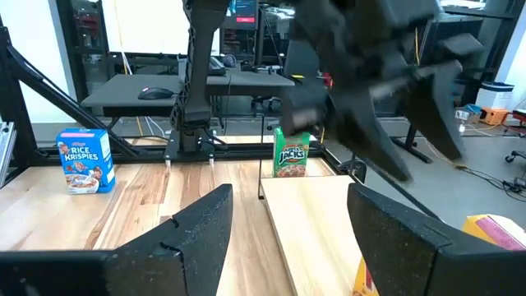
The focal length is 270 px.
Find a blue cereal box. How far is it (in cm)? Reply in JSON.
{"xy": [83, 144], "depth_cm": 49.2}
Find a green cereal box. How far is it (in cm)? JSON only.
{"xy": [291, 146], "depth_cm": 60.1}
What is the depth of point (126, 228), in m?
0.450
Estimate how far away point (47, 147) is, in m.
0.636
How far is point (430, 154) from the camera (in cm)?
332.9
